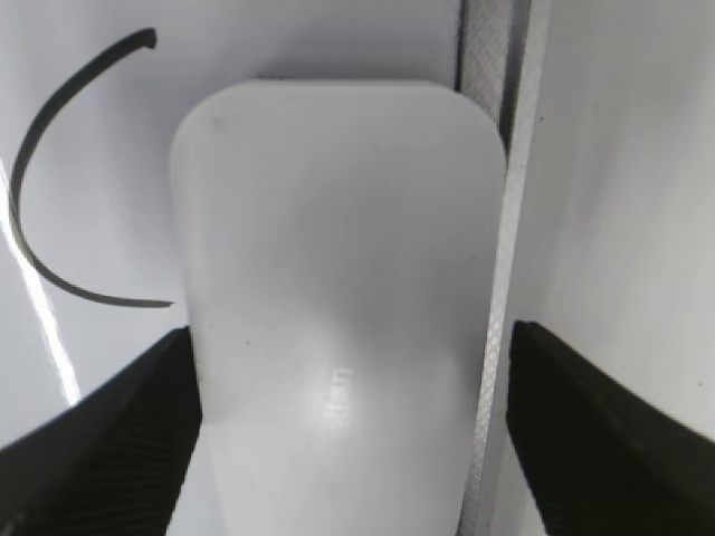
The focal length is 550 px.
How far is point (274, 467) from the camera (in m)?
0.125
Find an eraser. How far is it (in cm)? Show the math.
Pixel: (335, 280)
Opposite edges: (189, 308), (487, 308)
Apparent size = 487 - 189 = 298 px
True size ≈ 6.0 cm
Distance from the camera = focal length · true size / apparent size = 550 · 6.0 / 298 = 11.1 cm
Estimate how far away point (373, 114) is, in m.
0.095
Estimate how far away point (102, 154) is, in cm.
13.0
